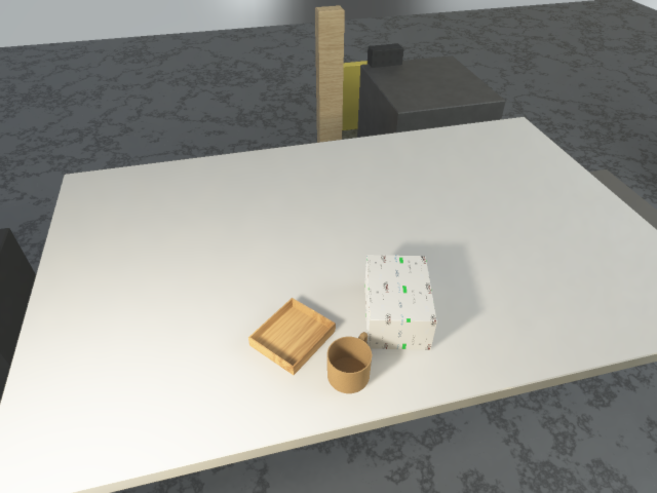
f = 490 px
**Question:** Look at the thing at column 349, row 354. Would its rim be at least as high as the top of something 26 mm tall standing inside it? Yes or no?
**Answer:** Yes

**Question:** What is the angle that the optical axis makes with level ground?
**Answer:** 42 degrees

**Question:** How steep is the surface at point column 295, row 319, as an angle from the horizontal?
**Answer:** 0 degrees

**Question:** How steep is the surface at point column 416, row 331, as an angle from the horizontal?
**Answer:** 90 degrees

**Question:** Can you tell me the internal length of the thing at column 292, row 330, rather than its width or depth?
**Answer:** 110 mm

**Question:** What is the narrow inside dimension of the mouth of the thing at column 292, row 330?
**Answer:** 95 mm

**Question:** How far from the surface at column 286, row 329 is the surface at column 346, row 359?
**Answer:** 123 mm

